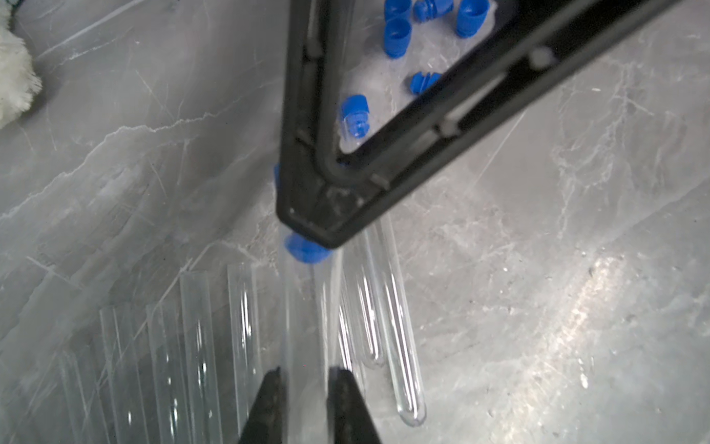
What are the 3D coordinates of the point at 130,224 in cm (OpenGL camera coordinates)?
(-14.1, -0.1, -20.3)

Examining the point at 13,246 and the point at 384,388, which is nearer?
the point at 384,388

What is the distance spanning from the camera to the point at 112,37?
0.732ft

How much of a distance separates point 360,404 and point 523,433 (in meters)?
0.130

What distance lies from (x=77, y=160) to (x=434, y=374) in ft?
0.827

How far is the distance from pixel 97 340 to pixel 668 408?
29.0cm

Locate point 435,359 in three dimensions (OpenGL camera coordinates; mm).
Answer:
(38, -63, -182)

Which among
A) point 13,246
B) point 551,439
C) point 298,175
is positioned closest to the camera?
point 298,175

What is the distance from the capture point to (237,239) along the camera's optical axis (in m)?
0.197

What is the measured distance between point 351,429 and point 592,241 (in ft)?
0.533

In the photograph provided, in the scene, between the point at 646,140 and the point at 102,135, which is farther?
the point at 102,135

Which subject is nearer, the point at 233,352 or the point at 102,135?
the point at 233,352

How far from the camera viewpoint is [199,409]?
0.609 ft

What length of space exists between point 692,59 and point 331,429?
25.7cm

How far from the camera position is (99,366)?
0.193 metres

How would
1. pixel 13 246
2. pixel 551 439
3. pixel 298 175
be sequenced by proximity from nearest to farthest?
pixel 298 175 → pixel 551 439 → pixel 13 246

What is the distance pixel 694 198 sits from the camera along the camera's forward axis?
0.183 metres

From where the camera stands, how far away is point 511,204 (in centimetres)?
18.9

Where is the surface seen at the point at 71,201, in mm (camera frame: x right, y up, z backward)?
(-187, 13, -208)

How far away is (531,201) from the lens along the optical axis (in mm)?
188

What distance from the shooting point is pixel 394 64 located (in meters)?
0.204

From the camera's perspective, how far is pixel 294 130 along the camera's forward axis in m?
0.064

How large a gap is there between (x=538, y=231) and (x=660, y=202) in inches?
2.26
